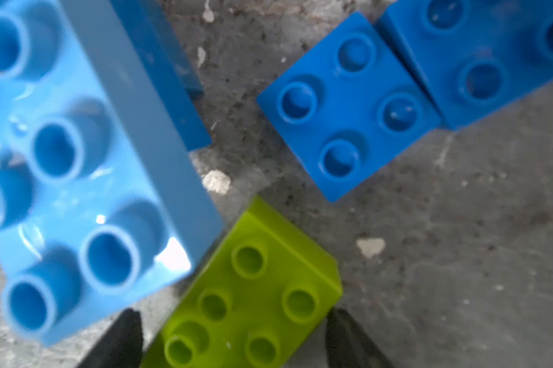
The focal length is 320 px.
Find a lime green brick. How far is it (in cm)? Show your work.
Pixel: (267, 289)
Edge pixels: (188, 291), (283, 362)
Apparent size = √((283 − 188)² + (362 − 291)²) = 119 px
Physical size ≈ 3.0 cm
Distance from the camera = focal length × physical size / apparent size = 320 × 3.0 / 119 = 8.1 cm
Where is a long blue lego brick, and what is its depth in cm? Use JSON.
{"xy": [486, 33], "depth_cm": 7.0}
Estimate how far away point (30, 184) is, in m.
0.052
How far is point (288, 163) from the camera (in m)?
0.100
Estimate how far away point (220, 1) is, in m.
0.100
